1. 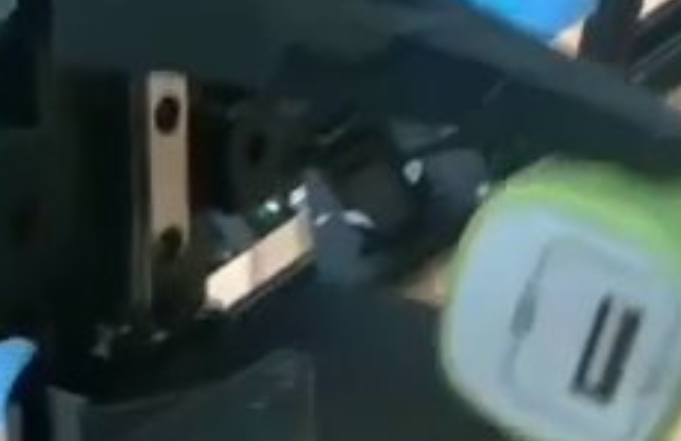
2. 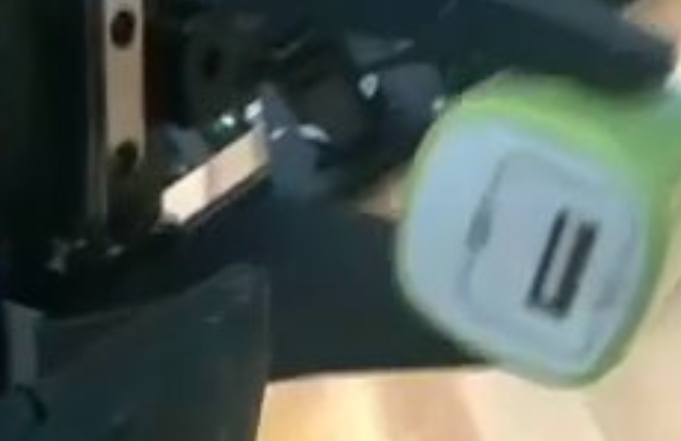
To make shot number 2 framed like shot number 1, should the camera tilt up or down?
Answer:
up
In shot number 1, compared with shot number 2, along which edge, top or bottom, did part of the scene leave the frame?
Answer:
bottom
